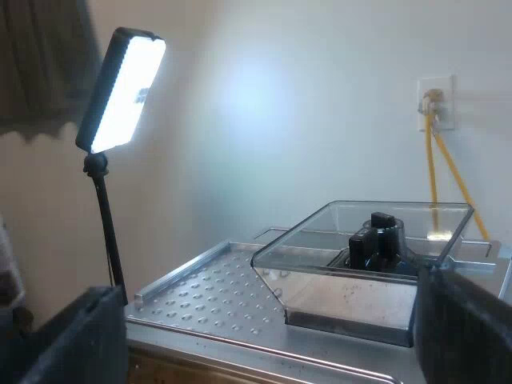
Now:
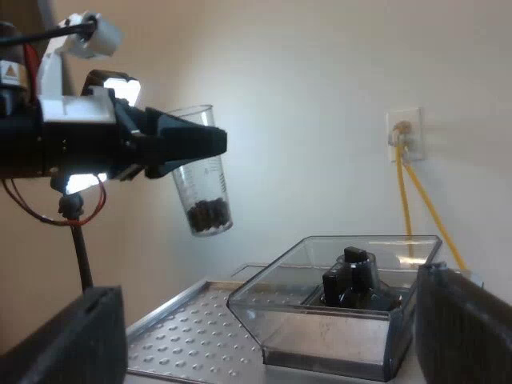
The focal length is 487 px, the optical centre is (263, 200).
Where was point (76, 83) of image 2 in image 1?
[102, 41]
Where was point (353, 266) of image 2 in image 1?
[380, 231]
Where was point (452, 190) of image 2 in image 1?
[481, 162]
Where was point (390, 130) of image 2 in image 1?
[420, 97]
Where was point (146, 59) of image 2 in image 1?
[172, 18]
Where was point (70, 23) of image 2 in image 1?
moved
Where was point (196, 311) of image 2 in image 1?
[218, 271]
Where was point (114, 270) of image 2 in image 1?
[136, 231]
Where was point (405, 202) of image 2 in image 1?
[431, 173]
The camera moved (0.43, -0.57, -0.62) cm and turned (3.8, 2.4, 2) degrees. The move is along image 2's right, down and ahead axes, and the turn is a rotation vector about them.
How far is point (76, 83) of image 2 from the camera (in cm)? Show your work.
Match in image 1: (102, 41)
Lens distortion: small
With the camera's turn undone = (102, 41) rotated by (-3.8, -2.4, -2) degrees = (77, 80)
Disparity in y = 80 - 83 = -3 px, too small to triangulate
Depth ≈ 154.7 cm
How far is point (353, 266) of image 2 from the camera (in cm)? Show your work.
Match in image 1: (380, 231)
Lens distortion: small
With the camera's turn undone = (380, 231) rotated by (-3.8, -2.4, -2) degrees = (361, 259)
Disparity in x = 361 - 353 = 8 px, too small to triangulate
Depth ≈ 37.9 cm
